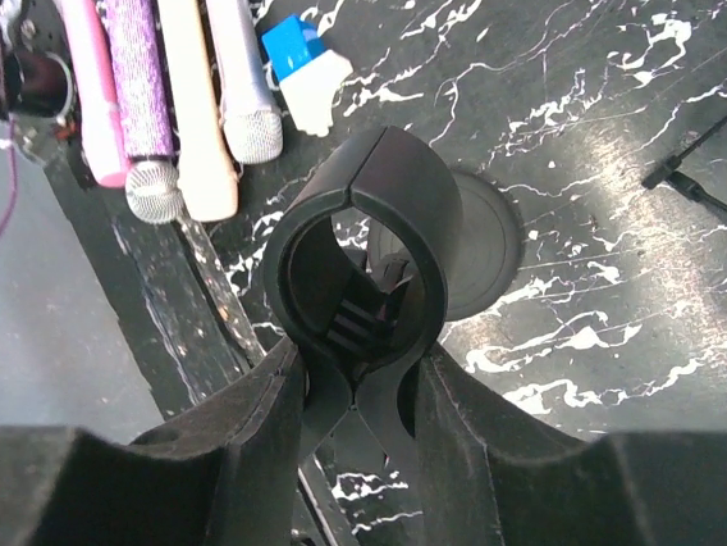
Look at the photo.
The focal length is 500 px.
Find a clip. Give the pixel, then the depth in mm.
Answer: x=378, y=157, 116 millimetres
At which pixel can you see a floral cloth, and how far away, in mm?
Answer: Can't see any floral cloth
